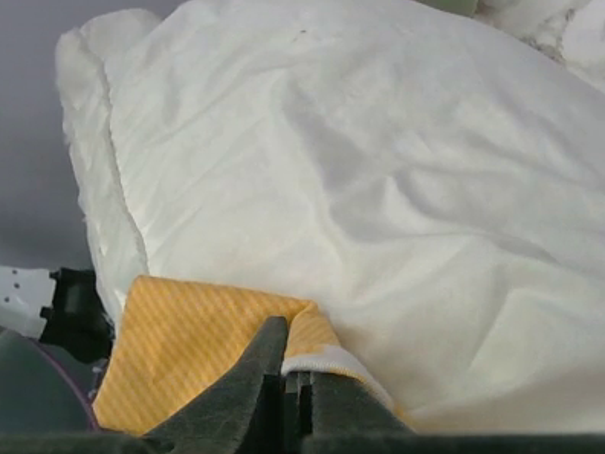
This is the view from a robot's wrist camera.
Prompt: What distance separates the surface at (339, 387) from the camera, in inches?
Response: 3.8 in

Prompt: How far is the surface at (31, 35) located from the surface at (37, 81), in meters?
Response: 0.063 m

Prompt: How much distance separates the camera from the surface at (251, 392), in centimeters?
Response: 9.4 cm

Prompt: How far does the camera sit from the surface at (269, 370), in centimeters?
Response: 10.5 cm

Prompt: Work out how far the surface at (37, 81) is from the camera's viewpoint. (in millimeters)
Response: 801 mm

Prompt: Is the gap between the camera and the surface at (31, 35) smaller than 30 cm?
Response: No

